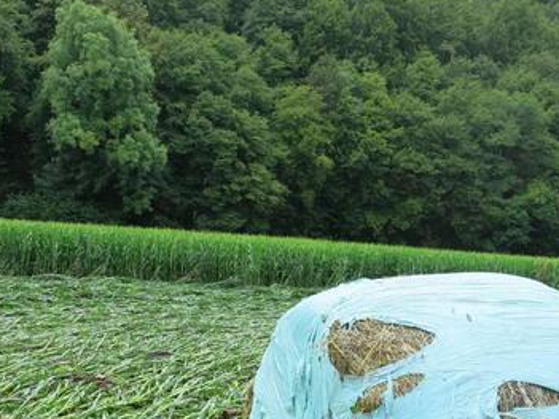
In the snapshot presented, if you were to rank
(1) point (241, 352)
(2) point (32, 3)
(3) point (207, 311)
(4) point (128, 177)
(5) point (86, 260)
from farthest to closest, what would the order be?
(2) point (32, 3), (4) point (128, 177), (5) point (86, 260), (3) point (207, 311), (1) point (241, 352)

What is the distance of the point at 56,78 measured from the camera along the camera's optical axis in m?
36.0

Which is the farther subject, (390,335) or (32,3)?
(32,3)

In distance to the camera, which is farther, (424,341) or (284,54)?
(284,54)

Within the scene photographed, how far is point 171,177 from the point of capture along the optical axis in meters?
38.4

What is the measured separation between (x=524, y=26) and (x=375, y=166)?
2499 cm

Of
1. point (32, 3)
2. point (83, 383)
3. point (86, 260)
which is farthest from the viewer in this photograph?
point (32, 3)

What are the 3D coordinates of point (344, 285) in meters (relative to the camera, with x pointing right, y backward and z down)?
(0.25, -3.26, 0.29)

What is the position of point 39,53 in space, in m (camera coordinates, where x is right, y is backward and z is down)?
(-13.17, -45.25, -8.57)

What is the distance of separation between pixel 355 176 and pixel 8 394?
38306mm

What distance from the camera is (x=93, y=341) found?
22.6ft

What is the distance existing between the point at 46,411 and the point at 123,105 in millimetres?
32793

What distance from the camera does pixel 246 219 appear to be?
3798 cm

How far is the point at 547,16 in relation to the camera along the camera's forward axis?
6675 cm

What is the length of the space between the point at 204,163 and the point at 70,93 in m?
6.80

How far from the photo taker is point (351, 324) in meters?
2.86

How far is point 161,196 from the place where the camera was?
37838 mm

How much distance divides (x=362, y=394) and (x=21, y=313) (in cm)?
691

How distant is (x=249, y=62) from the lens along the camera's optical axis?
44473 millimetres

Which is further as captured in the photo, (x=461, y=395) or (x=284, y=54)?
(x=284, y=54)

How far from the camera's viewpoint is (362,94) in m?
45.7

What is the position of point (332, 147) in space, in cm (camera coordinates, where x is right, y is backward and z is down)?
(258, -4220, -308)

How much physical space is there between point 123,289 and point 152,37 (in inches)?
1263
